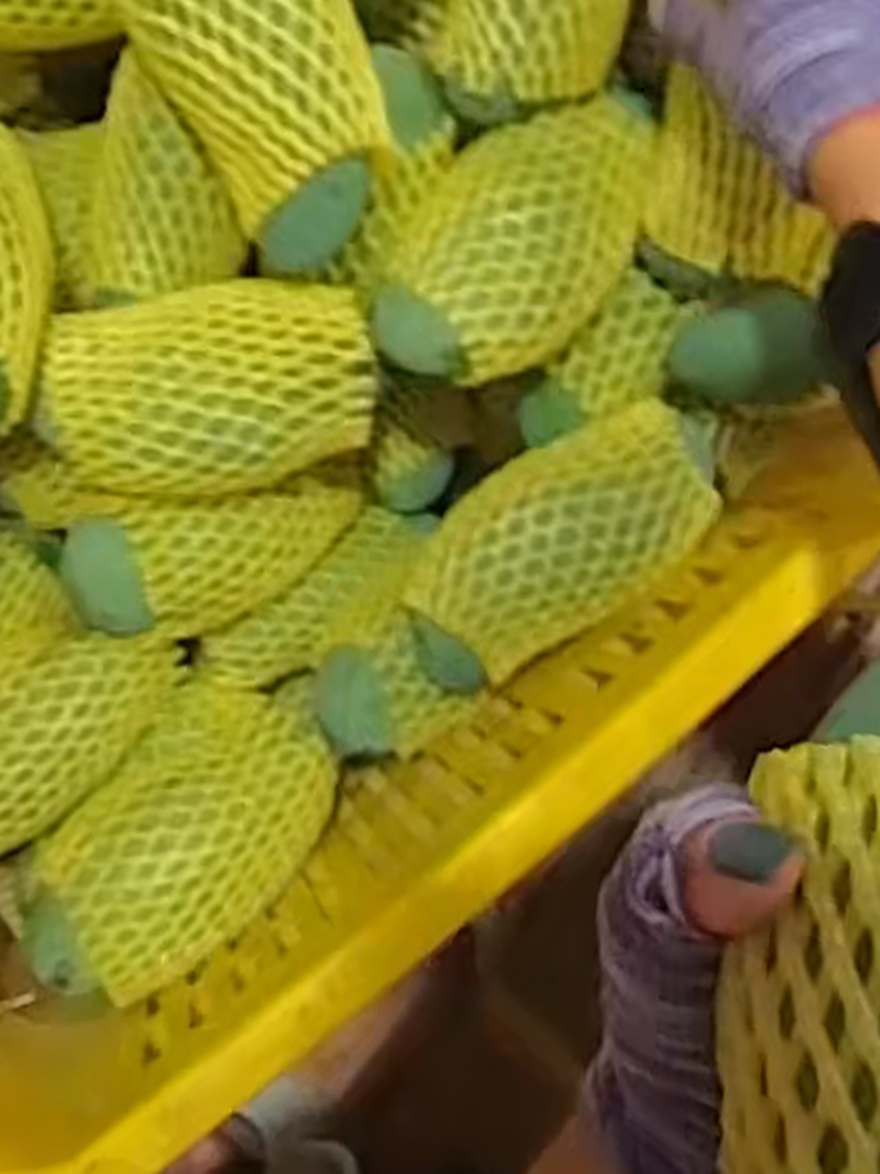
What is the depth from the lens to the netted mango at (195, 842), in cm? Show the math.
Edges: (304, 680), (29, 971)
Real size across the line of sight ~ 15.5 cm
Apparent size = sqrt((304 - 29)**2 + (971 - 680)**2) = 400 px
Focal length ~ 1370 px
Distance = focal length * real size / apparent size = 1370 * 15.5 / 400 = 53.1 cm
